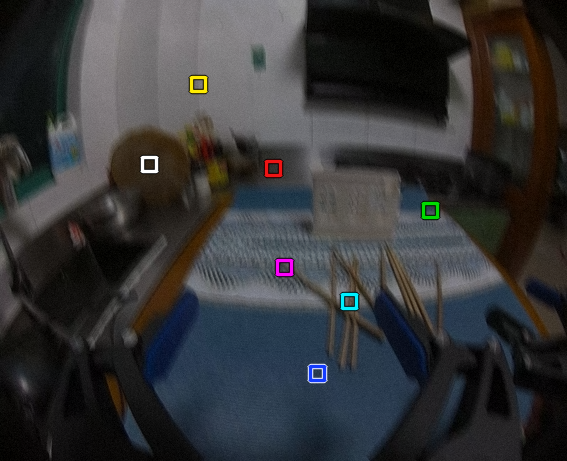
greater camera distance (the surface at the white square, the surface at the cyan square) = The surface at the white square
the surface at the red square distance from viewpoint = 1.163 metres
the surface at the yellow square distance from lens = 1.006 metres
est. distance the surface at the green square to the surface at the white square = 1.004 metres
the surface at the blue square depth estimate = 0.220 metres
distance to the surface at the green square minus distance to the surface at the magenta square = 0.200 metres
